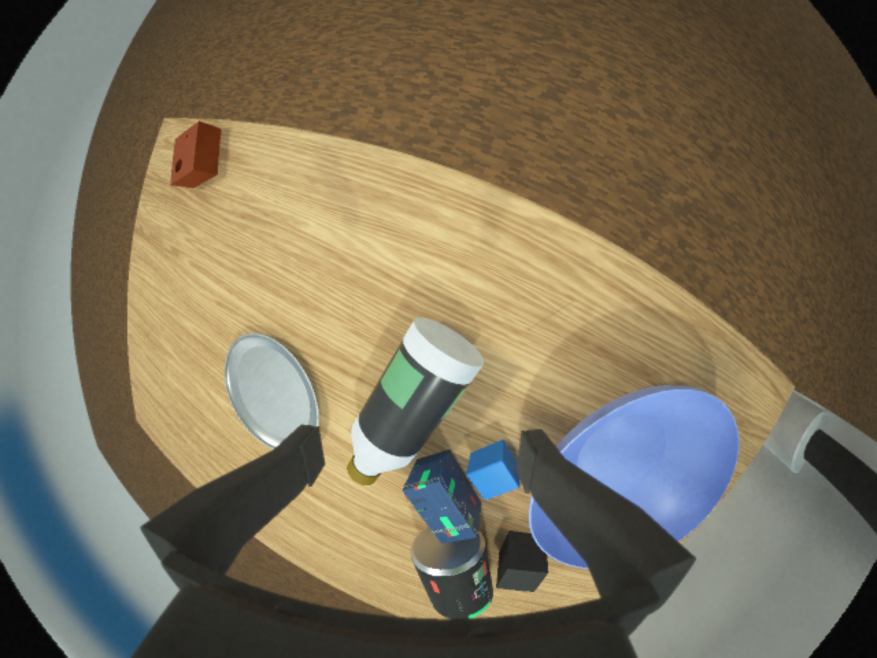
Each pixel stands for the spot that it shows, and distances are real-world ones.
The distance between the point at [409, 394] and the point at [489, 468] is 9.4 cm.
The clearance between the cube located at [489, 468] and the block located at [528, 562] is 8.1 cm.
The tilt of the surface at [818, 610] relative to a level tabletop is 90°.
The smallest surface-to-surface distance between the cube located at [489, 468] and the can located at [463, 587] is 5.7 cm.
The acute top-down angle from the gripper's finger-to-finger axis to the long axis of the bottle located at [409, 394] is 58°.
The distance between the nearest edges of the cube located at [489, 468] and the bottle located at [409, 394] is 4.2 cm.
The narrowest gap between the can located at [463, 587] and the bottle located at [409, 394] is 8.0 cm.
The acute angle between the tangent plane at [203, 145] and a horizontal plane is 89°.
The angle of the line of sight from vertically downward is 17°.
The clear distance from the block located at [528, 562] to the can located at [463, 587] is 0.7 cm.
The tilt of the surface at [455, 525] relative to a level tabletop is 0°.
